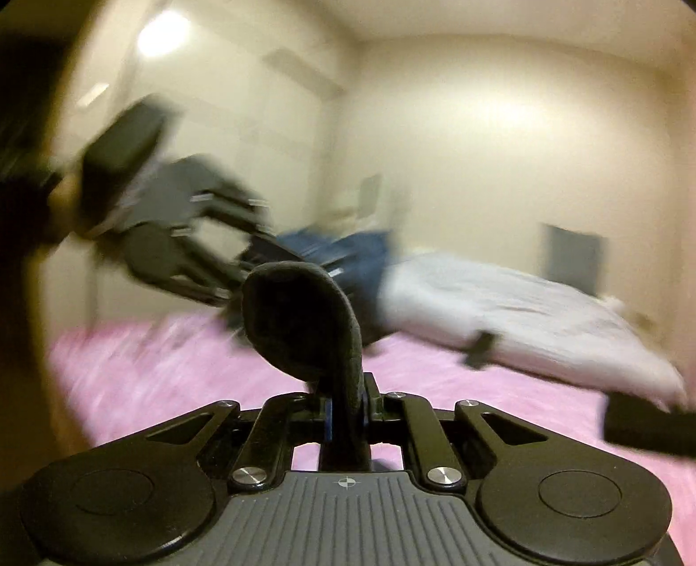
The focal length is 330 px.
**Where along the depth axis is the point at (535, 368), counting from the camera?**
0.84 metres.

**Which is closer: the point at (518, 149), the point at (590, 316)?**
The point at (590, 316).

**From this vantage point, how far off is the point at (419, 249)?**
1.91 metres.

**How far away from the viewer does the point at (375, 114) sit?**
1.92 metres.

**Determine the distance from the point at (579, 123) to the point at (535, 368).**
1.47 metres.

